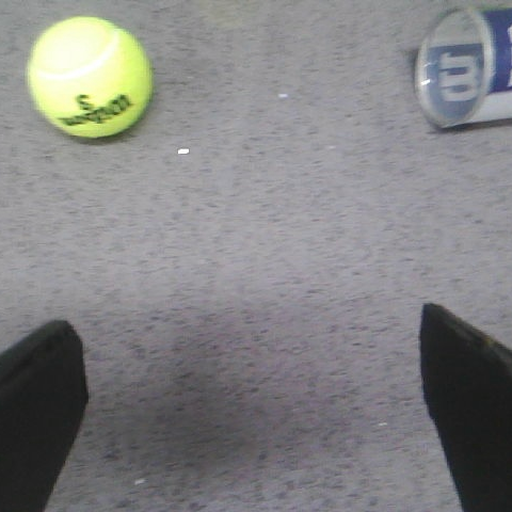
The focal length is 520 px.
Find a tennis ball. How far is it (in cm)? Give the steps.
Pixel: (91, 85)
Edges: (28, 77), (152, 77)
Span in pixels = 152 - 28 = 124 px
True span ~ 6.8 cm
Distance = focal length * true span / span in pixels = 520 * 6.8 / 124 = 28.5 cm
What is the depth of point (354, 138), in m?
0.366
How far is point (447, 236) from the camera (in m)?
0.344
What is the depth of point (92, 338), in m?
0.283
